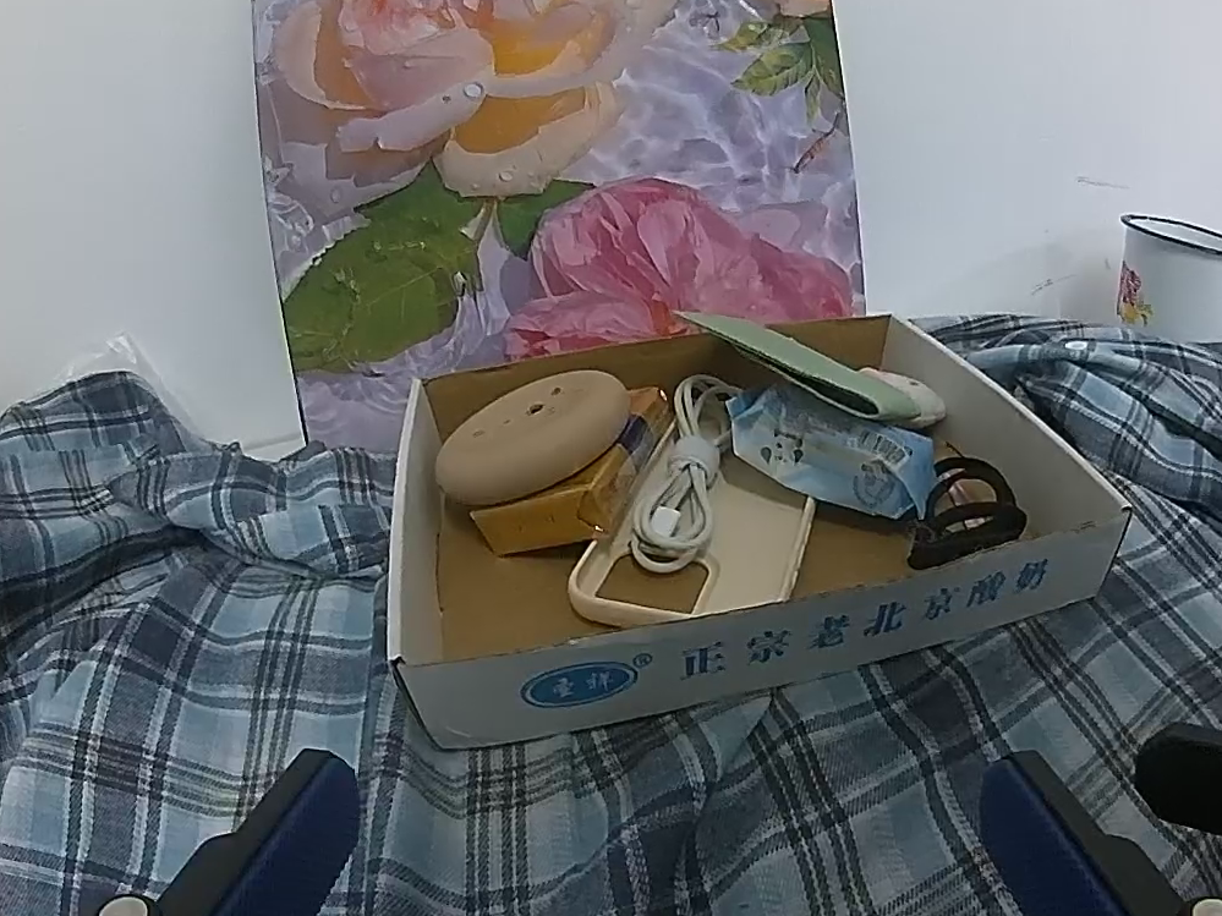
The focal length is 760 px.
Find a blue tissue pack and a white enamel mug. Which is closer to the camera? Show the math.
Blue tissue pack: at (832, 454), depth ≈ 27.7 cm
White enamel mug: at (1181, 283), depth ≈ 37.4 cm
Depths: 27.7 < 37.4
Answer: blue tissue pack
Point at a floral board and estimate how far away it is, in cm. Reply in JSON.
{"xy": [551, 130], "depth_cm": 31.9}
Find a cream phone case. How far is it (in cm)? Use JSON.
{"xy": [673, 582], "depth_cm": 26.6}
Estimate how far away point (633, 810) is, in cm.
18.2
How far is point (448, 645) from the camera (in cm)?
24.8
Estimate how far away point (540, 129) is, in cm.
31.8
